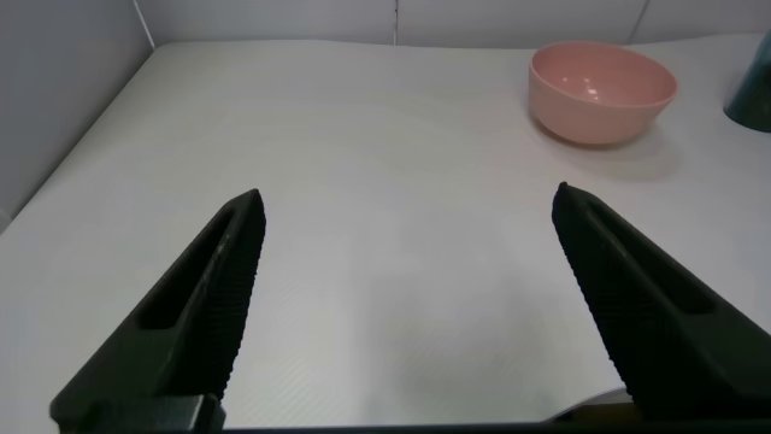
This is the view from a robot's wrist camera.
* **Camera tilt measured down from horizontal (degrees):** 46
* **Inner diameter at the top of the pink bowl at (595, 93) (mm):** 134
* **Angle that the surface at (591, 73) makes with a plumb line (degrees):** 14
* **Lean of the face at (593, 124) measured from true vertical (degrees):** 20
